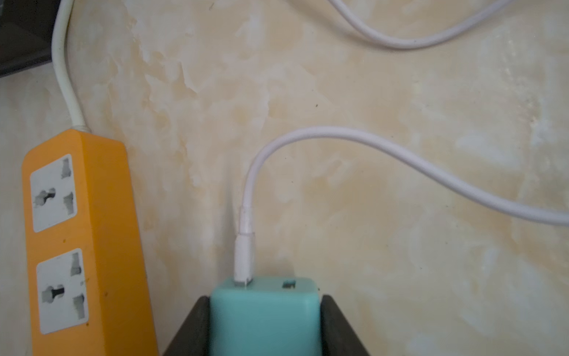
Check: the surface at (x=333, y=235) nearer than 5 centimeters to camera? Answer yes or no. No
hey which is further back, the surface at (x=544, y=158) or the surface at (x=32, y=91) surface at (x=32, y=91)
distance from camera to the surface at (x=479, y=285)? [centimetres] A rough figure will do. Leave out the unit. 11
Quick one: depth of the surface at (x=71, y=331)? [centimetres] A rough figure will do. Leave out the unit. 11
Need depth of the surface at (x=232, y=308) from the camera. [centimetres] A rough figure will do. Leave out the unit. 8
How far does the surface at (x=199, y=60) lie from the point of view of this shot? [centimetres] A rough figure will do. Leave out the unit. 15
How far apart, point to point, are the surface at (x=333, y=235) and the surface at (x=71, y=331)? [centimetres] A rough figure will do. Leave out the unit. 13
